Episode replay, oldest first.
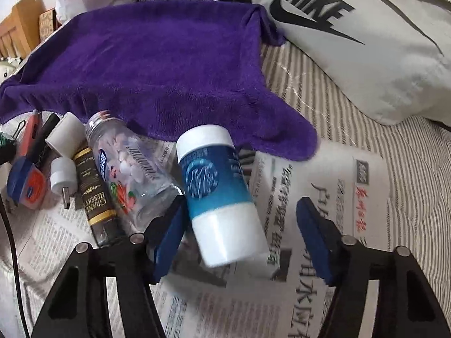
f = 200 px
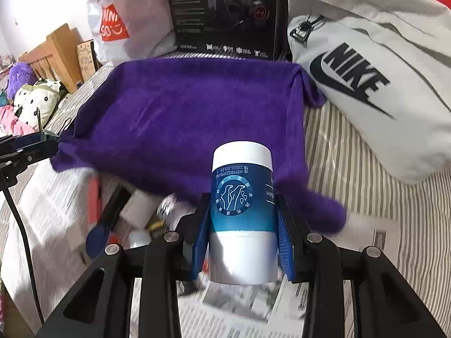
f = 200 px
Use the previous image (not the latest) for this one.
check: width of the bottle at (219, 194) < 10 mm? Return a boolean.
False
